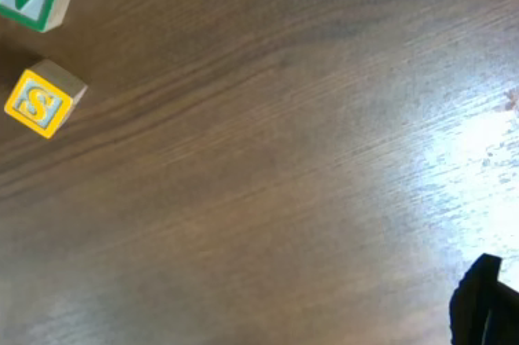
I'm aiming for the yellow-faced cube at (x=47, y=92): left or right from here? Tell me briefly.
In this image, the yellow-faced cube at (x=47, y=92) sits on the gripper's left.
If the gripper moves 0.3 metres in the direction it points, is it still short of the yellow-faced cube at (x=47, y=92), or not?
No
